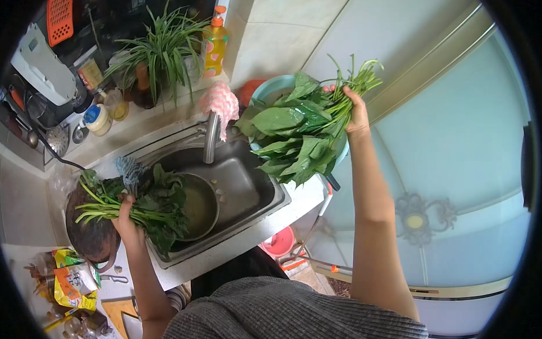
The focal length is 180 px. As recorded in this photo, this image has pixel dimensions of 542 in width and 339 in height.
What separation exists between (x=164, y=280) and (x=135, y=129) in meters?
0.558

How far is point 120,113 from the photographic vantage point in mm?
390

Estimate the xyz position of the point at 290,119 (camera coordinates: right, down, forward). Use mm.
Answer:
(39, -100, 351)

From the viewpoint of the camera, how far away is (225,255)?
57.4cm

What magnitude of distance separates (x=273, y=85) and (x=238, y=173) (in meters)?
0.485

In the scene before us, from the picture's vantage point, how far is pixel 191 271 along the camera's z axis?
0.510 meters

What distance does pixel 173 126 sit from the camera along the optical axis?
59.5 centimetres

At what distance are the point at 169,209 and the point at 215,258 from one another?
0.301m

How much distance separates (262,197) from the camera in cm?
84.6

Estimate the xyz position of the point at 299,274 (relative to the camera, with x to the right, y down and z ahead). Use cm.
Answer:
(25.2, 89.5, 132.9)

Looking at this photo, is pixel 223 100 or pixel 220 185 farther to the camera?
pixel 220 185

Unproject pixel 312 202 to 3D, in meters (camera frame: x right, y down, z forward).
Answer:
(0.179, 0.142, 0.750)

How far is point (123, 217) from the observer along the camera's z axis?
243 millimetres

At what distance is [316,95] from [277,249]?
122.5 cm

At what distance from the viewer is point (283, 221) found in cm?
69.4

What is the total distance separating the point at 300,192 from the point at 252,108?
0.437 meters

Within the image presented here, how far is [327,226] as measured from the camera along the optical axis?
100.2 cm

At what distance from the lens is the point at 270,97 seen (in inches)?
20.69

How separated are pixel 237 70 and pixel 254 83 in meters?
0.121
